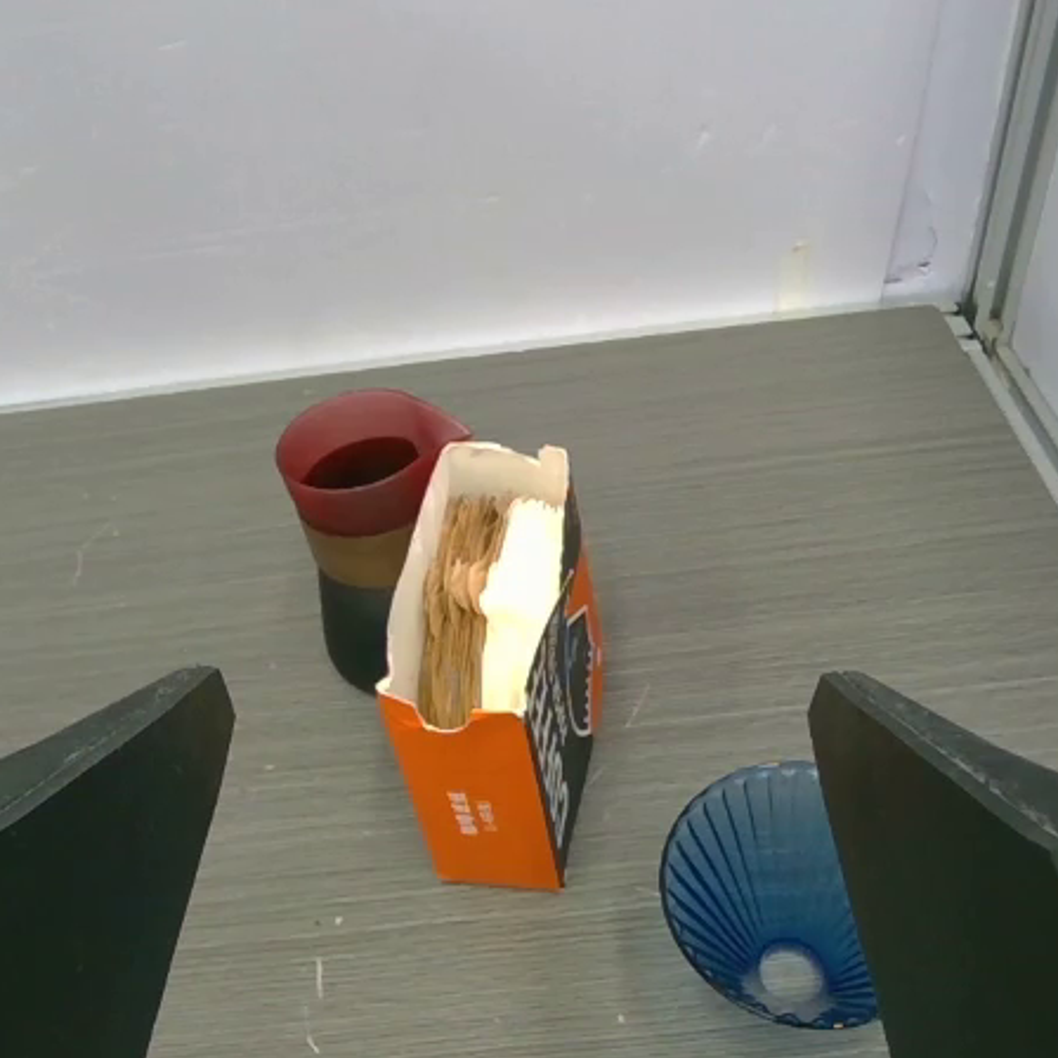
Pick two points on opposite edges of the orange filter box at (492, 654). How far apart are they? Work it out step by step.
True size ≈ 17.7 cm
Edges: (472, 881), (511, 453)
Size in pixels = √((511 − 472)² + (881 − 453)²) = 430 px
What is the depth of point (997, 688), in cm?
47.2
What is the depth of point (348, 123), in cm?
63.5
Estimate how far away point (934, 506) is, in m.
0.56
